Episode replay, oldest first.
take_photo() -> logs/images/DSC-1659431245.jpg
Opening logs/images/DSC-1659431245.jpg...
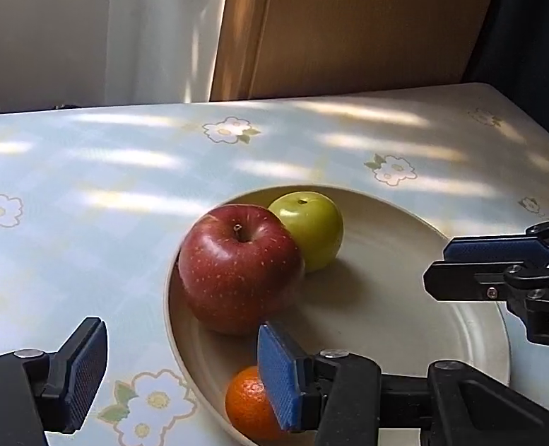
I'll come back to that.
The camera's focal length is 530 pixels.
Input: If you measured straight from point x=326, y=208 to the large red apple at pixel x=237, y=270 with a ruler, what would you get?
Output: Roughly 3.5 inches.
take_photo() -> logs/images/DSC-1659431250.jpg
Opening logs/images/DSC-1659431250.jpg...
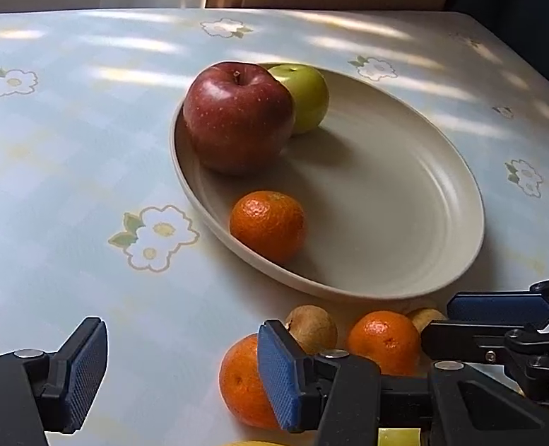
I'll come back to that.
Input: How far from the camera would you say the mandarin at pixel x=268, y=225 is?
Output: Roughly 10.0 inches.
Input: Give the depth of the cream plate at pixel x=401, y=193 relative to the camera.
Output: Roughly 13.5 inches.
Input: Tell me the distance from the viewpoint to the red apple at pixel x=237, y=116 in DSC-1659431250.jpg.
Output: Roughly 10.4 inches.
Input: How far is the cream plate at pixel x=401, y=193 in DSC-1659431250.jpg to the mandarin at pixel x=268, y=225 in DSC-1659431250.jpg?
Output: Roughly 4.9 inches.
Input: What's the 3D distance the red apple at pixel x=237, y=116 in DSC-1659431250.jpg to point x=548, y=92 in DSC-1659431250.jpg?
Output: Roughly 18.7 inches.
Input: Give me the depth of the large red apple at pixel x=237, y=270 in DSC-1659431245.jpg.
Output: Roughly 9.4 inches.
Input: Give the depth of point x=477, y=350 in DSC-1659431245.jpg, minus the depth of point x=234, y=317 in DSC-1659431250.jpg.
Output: 1.6 inches.
